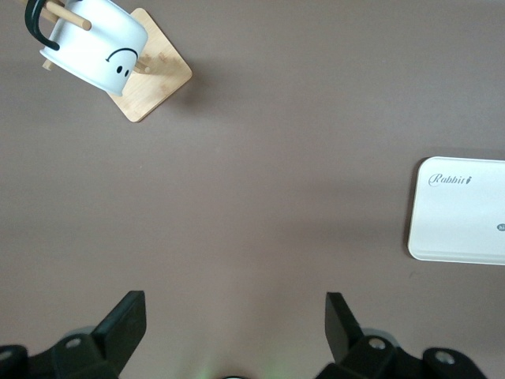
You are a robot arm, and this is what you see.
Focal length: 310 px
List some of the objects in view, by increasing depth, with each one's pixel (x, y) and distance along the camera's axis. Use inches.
1. white mug: [104, 56], 13.1 in
2. wooden mug rack: [159, 71], 23.6 in
3. white plastic box: [458, 215], 25.2 in

